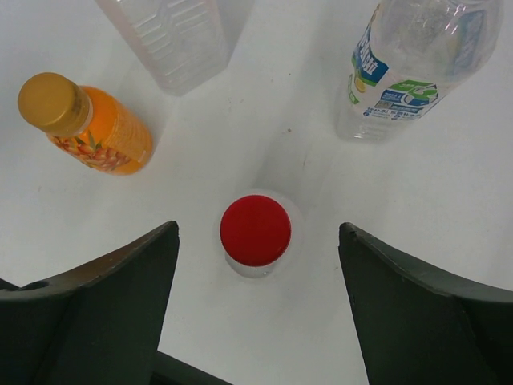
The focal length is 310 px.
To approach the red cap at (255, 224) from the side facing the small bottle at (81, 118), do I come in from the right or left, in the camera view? Left
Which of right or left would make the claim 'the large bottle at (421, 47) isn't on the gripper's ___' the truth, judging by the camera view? Left
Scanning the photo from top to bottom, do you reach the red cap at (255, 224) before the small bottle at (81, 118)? No
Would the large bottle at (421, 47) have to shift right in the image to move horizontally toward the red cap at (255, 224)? No
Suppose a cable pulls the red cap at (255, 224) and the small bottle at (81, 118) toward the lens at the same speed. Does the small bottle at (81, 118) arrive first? No
